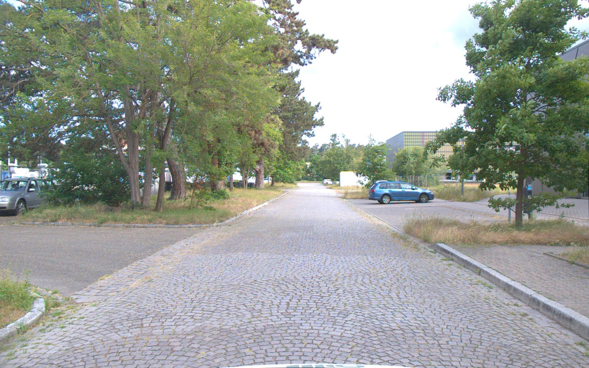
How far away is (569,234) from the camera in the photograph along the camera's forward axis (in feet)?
37.5

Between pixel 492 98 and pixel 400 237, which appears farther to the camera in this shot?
pixel 400 237

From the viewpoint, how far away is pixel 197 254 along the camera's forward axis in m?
10.7

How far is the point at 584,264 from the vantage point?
27.4ft

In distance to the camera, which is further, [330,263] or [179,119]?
[179,119]

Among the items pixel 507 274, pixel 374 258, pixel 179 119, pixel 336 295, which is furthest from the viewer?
pixel 179 119

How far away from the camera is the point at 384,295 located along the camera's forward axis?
6.72m

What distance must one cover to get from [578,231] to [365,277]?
800 cm

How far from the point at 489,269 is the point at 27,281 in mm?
7645

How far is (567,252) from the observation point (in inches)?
372

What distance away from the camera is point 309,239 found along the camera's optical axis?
12956 millimetres

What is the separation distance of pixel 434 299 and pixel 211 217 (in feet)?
42.6

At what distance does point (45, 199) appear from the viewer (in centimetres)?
1873

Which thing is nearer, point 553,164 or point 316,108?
point 553,164

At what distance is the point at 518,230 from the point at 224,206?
15355mm

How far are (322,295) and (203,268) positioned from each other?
9.84 ft

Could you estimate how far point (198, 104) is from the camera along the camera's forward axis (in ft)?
54.8

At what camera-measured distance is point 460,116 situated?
13.6 m

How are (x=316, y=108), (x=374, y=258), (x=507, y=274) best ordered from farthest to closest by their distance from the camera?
(x=316, y=108), (x=374, y=258), (x=507, y=274)

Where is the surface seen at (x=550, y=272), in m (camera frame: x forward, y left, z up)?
(8.00, -4.05, -1.40)

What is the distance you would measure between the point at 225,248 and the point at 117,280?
3.42 metres

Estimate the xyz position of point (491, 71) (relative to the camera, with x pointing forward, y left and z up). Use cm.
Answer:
(1282, -498, 269)

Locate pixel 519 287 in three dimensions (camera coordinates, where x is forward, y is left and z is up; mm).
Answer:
(7107, -3153, -1455)
